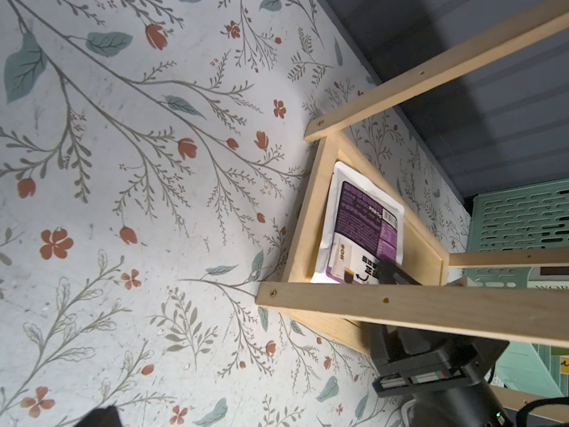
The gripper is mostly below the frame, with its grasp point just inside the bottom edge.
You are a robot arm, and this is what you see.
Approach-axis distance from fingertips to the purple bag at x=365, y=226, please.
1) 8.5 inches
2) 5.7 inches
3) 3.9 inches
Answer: 1)
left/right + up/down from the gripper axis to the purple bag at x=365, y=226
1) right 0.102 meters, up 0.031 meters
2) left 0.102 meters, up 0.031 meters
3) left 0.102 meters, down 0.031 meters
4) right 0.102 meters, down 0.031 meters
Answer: 4)
